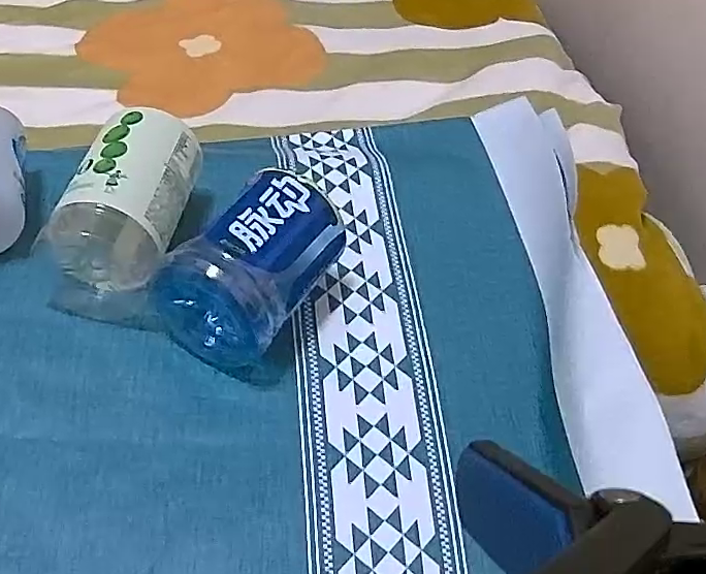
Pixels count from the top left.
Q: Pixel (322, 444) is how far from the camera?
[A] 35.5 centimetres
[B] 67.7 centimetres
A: [A] 35.5 centimetres
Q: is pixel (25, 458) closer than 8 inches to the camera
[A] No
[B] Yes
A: [A] No
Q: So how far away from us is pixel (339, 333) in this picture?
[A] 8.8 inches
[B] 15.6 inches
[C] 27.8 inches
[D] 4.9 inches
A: [B] 15.6 inches
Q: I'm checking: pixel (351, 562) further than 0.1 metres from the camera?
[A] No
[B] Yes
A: [B] Yes
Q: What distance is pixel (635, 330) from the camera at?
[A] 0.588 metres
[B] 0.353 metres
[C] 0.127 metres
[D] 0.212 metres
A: [A] 0.588 metres
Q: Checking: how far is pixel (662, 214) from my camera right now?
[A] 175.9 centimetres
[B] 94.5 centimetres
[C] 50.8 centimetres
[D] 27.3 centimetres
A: [B] 94.5 centimetres
